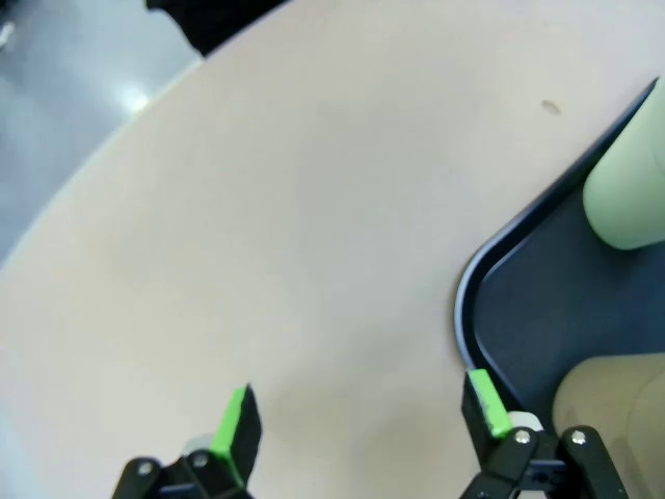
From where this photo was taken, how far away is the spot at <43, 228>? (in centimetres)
~32.3 cm
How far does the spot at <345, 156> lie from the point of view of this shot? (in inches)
~10.4 in
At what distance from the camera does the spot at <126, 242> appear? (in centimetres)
~29.1 cm
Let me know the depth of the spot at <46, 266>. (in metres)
~0.311 m
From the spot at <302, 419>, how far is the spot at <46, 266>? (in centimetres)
~29.9 cm
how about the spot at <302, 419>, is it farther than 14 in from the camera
No
